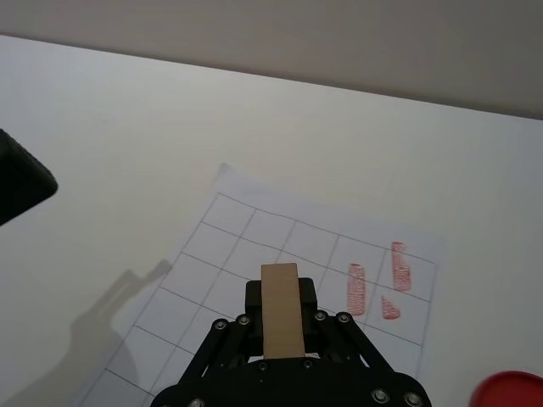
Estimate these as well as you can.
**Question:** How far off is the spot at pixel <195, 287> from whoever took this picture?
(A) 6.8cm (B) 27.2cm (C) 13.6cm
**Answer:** B

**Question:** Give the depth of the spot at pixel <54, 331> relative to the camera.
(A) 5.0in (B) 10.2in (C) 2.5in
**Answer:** B

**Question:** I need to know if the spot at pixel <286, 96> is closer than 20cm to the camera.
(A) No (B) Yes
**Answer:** A

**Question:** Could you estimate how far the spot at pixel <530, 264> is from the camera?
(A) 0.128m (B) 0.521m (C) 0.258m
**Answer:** C

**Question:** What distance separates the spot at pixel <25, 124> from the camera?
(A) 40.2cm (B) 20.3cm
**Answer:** A

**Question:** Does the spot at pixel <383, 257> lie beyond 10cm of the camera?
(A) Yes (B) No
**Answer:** A

